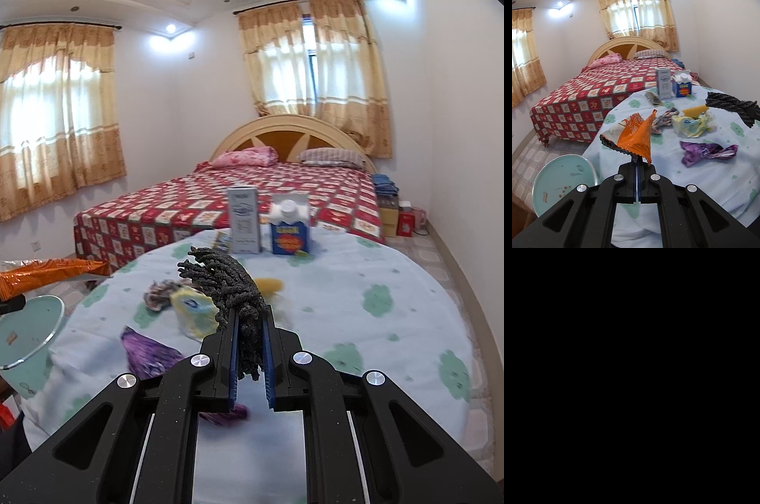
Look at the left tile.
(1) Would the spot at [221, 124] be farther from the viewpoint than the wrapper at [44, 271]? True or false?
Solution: True.
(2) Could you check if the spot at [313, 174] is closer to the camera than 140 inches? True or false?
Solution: True.
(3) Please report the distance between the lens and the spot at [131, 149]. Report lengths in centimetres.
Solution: 237.5 centimetres.
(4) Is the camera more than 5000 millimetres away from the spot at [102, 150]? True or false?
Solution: False.
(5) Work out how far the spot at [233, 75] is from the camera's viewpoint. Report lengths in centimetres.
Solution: 234.0 centimetres.
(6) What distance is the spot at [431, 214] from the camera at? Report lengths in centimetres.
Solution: 195.4 centimetres.
